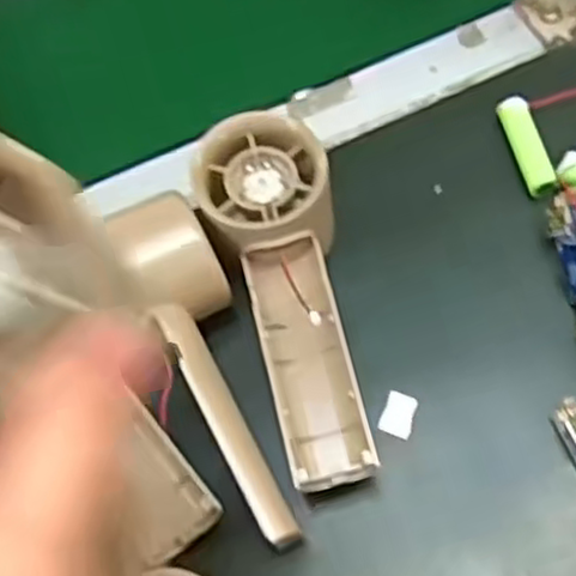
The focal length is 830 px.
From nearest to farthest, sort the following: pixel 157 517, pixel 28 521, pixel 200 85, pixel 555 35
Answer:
1. pixel 28 521
2. pixel 157 517
3. pixel 555 35
4. pixel 200 85

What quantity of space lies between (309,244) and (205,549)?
0.133m

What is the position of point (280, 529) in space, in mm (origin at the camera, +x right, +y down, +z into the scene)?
(-3, 93, 315)

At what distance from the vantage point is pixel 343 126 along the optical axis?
42.8 cm

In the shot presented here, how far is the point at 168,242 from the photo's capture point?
344 mm

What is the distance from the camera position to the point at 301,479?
32.0 cm

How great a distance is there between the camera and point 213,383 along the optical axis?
34.3 centimetres

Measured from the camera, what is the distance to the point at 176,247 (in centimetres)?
34.5

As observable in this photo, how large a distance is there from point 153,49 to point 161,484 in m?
0.359

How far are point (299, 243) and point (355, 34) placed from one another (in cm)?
29.9

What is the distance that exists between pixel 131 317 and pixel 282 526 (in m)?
0.163

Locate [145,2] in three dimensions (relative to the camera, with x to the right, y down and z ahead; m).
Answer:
(-0.091, -0.186, 0.579)

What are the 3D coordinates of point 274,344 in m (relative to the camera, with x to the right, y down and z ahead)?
(-0.005, 0.024, 0.351)

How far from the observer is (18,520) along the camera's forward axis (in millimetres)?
141

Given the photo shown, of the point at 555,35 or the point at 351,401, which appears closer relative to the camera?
the point at 351,401

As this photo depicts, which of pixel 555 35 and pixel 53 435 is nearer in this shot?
pixel 53 435

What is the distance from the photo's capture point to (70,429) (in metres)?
0.157

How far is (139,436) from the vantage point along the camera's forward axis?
0.336 m

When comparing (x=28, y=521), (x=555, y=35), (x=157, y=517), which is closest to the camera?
(x=28, y=521)

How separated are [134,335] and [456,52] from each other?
31.8 centimetres

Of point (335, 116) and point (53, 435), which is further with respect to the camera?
point (335, 116)

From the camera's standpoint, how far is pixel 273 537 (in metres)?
0.311

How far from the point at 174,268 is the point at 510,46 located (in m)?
0.222
